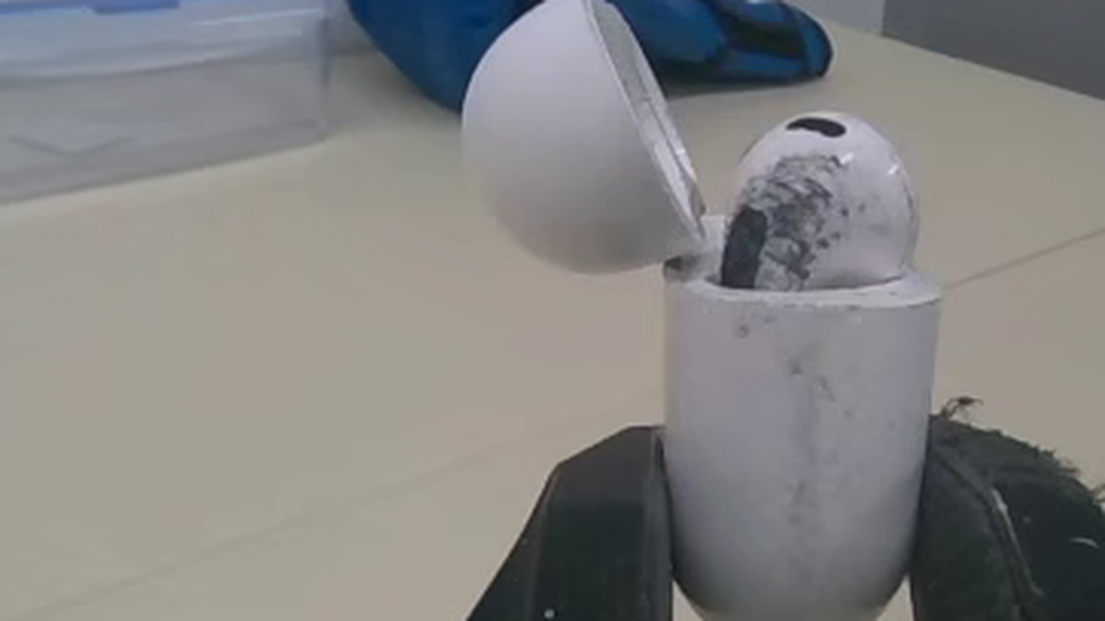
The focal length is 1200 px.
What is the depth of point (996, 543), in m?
0.073
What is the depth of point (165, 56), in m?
0.503
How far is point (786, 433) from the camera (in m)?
0.080
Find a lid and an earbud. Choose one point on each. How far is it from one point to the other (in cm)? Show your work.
Lid: pixel (573, 147), depth ≈ 8.2 cm
Earbud: pixel (823, 196), depth ≈ 8.2 cm
Difference in the image plane ≈ 1.7 cm
Depth difference = 8.2 − 8.2 = 0.0 cm
Straight-line distance = √(difference in the image plane² + depth difference²) = √(1.7² + 0.0²) = 1.7 cm
